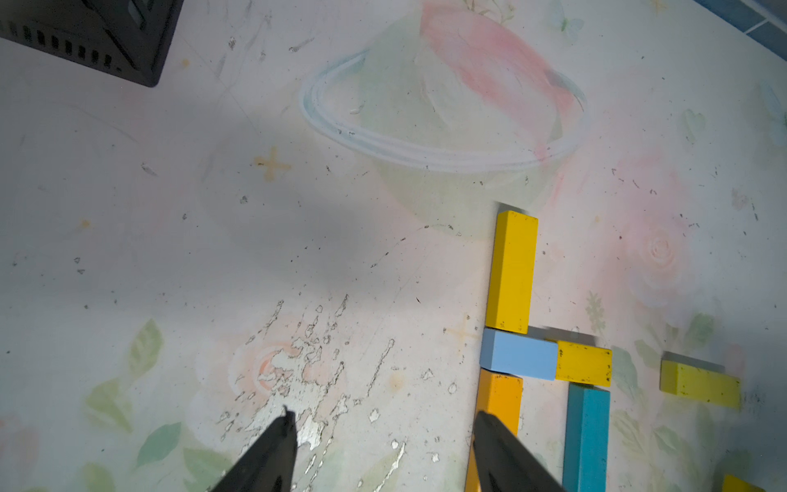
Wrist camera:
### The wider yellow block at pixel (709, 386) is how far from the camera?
10.5 inches

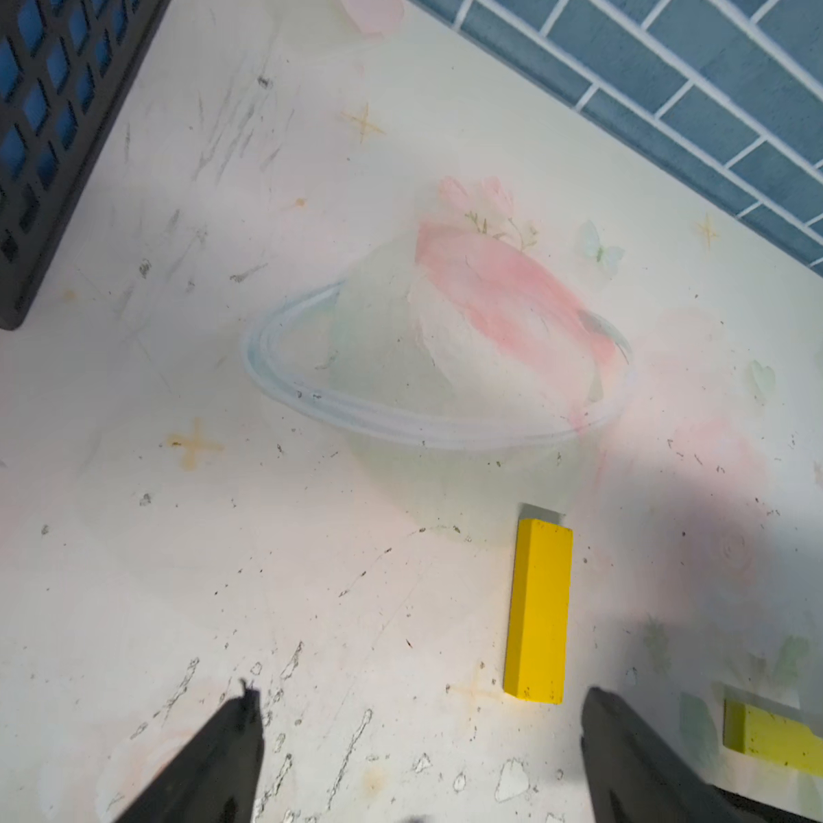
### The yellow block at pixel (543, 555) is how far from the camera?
10.4 inches

